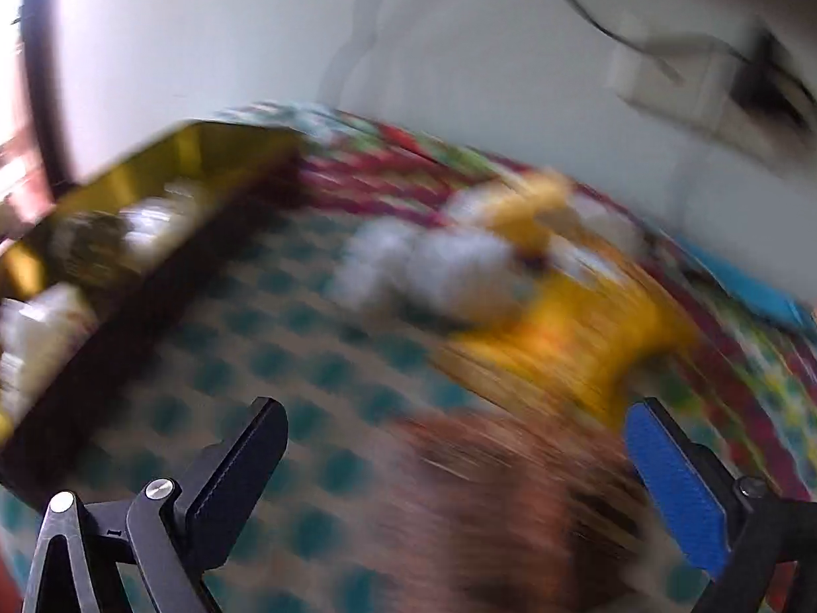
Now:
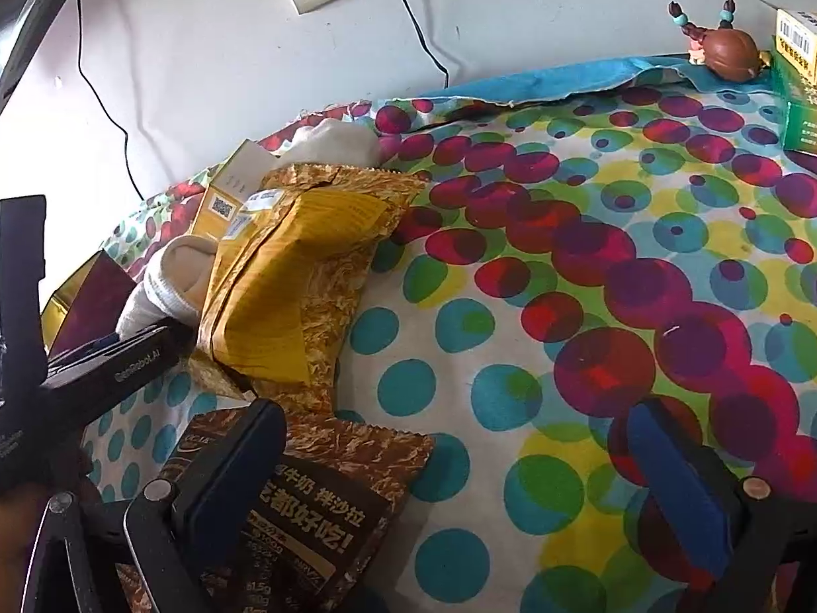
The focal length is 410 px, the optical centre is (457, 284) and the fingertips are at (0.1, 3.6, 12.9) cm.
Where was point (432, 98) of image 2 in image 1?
[685, 249]
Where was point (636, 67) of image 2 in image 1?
[793, 314]
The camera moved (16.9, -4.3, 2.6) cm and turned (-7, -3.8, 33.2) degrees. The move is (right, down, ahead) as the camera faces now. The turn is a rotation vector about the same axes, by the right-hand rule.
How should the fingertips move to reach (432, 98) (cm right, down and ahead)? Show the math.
In image 1: (685, 249)
Lens distortion: too large to triangulate
Depth by eye ≈ 25.6 cm
Right of the camera ≈ -1.7 cm
Down from the camera ≈ -12.5 cm
Offset = (right, down, depth) - fingertips = (-1.7, -12.5, 25.6) - (0.1, 3.6, 12.9) = (-1.8, -16.1, 12.7) cm
Would the fingertips close on that exact spot? no
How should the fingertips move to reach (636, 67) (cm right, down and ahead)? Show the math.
In image 1: (793, 314)
Lens distortion: too large to triangulate
Depth by eye ≈ 24.4 cm
Right of the camera ≈ 12.9 cm
Down from the camera ≈ -15.6 cm
Offset = (right, down, depth) - fingertips = (12.9, -15.6, 24.4) - (0.1, 3.6, 12.9) = (12.8, -19.2, 11.5) cm
Would the fingertips close on that exact spot? no
